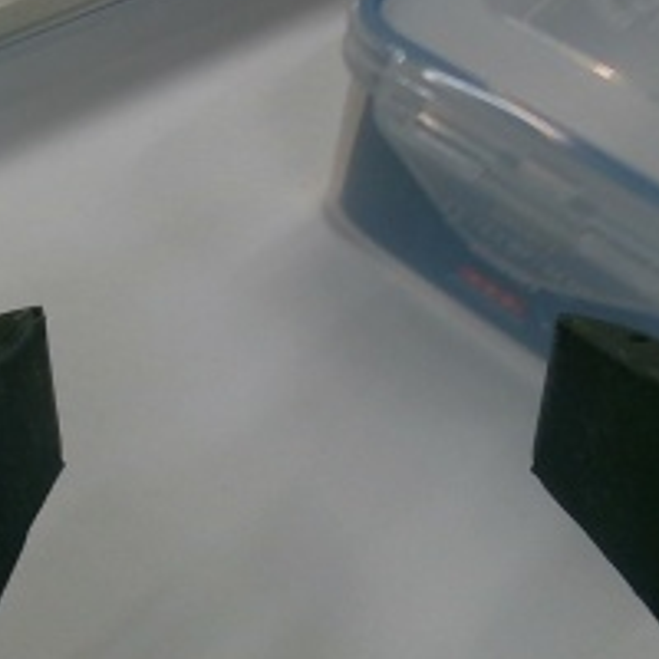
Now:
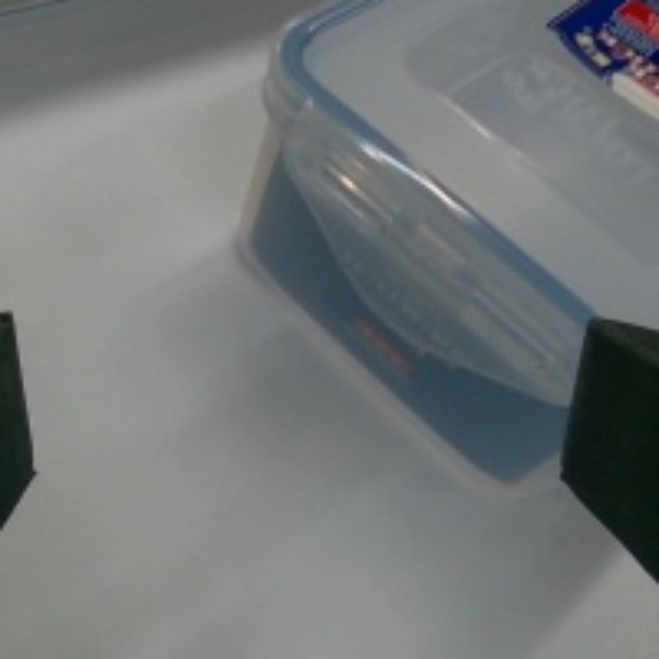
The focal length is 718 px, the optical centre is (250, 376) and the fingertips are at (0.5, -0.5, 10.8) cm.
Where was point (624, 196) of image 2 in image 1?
out of view
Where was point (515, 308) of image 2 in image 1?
[632, 231]
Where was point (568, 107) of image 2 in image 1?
out of view
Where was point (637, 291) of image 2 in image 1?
out of view
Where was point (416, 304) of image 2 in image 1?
[526, 242]
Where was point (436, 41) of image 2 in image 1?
out of view
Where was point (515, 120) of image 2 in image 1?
[607, 38]
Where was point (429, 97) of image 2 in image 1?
[515, 28]
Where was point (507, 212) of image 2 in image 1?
[612, 133]
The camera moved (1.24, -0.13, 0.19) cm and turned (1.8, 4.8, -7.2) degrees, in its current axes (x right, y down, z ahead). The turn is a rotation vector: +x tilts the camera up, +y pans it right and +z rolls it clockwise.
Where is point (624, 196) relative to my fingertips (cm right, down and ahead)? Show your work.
In image 1: out of view, so can't triangulate
Depth ≈ 15.2 cm
Right of the camera = (x − centre x) × depth ÷ focal length = (624 − 250) × 15.2 ÷ 718 = 7.9 cm
Down from the camera = (y − centre y) × depth ÷ focal length = (196 − 376) × 15.2 ÷ 718 = -3.8 cm
From the fingertips = (right, down, depth) − fingertips = (7.9, -3.8, 15.2) − (0.5, -0.5, 10.8) = (7.4, -3.3, 4.4) cm
Between the fingers? no
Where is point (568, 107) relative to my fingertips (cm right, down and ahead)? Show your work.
In image 1: out of view, so can't triangulate
Depth ≈ 16.3 cm
Right of the camera = (x − centre x) × depth ÷ focal length = (568 − 250) × 16.3 ÷ 718 = 7.2 cm
Down from the camera = (y − centre y) × depth ÷ focal length = (107 − 376) × 16.3 ÷ 718 = -6.1 cm
From the fingertips = (right, down, depth) − fingertips = (7.2, -6.1, 16.3) − (0.5, -0.5, 10.8) = (6.7, -5.6, 5.5) cm
Between the fingers? no
